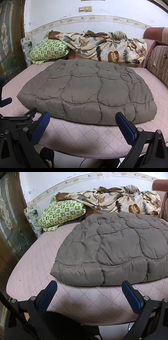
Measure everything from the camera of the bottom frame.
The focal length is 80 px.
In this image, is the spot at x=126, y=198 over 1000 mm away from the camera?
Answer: no
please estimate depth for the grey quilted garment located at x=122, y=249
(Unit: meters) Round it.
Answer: Looks like 0.15 m.
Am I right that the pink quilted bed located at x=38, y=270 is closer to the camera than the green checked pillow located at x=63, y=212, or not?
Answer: yes
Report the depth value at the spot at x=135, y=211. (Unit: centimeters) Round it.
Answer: Depth: 51 cm.
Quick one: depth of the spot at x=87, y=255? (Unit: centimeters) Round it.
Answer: That's 18 cm.
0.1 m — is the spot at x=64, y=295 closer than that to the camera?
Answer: no
